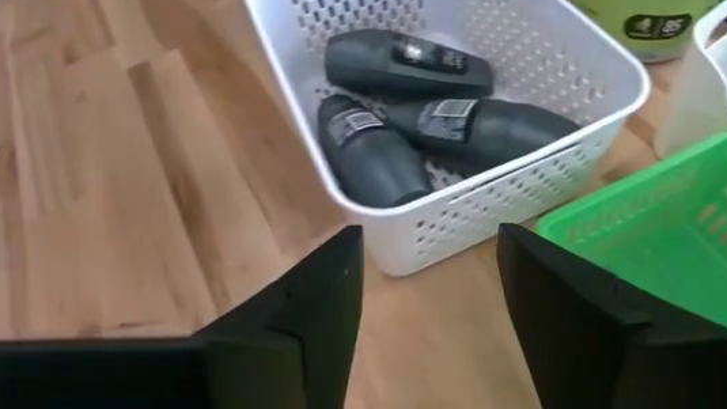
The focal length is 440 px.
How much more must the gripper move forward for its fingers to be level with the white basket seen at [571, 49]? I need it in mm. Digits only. 138
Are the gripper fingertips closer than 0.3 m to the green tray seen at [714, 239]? yep
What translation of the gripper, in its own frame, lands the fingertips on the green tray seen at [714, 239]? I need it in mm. right by 154, down by 60 and forward by 102
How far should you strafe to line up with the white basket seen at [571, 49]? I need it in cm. right by 8.0
